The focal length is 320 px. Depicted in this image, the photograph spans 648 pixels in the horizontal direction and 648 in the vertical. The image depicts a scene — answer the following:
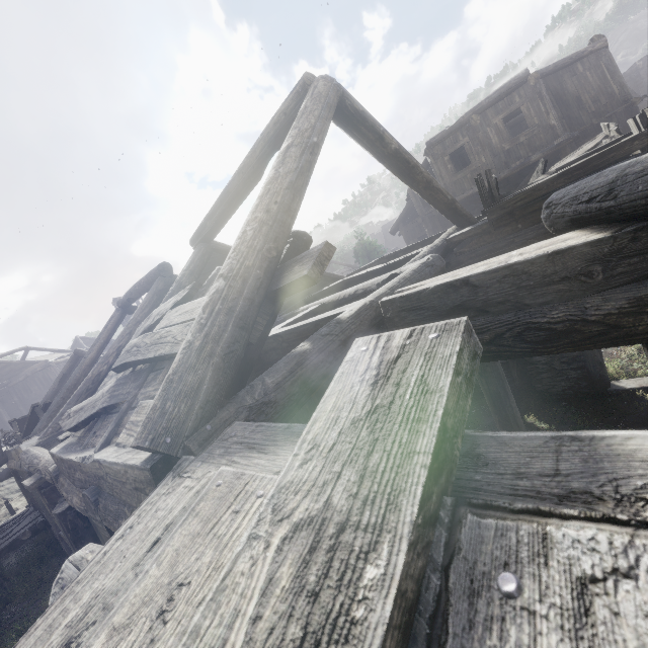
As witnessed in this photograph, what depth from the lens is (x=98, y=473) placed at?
3037mm

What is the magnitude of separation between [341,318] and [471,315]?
3.99ft

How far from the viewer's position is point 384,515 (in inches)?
26.6

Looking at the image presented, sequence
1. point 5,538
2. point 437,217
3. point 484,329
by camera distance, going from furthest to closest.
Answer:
point 437,217 → point 5,538 → point 484,329

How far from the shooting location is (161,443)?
6.11 feet

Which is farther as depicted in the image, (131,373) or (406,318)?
(131,373)

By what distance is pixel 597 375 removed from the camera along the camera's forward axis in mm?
8547

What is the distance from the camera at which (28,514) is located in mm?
14781

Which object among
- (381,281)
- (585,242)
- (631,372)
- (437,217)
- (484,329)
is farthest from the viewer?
(437,217)

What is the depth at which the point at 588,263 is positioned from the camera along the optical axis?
2.32 metres

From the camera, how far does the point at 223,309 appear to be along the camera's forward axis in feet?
7.77

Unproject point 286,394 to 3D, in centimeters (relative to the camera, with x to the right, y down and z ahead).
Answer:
(-28, 52, 241)

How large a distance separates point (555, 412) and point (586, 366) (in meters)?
1.48

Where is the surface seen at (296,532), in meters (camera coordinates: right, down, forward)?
(-0.07, 0.49, 0.77)

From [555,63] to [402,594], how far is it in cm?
1995

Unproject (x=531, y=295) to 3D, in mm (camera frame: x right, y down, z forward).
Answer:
(1666, -232, 2607)

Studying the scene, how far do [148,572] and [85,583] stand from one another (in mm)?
425

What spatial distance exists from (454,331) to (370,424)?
0.41 m

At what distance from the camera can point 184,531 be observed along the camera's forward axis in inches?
45.2

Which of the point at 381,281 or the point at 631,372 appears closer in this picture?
the point at 381,281

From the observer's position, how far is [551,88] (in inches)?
553

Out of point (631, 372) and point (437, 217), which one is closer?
point (631, 372)

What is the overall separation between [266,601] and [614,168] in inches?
127
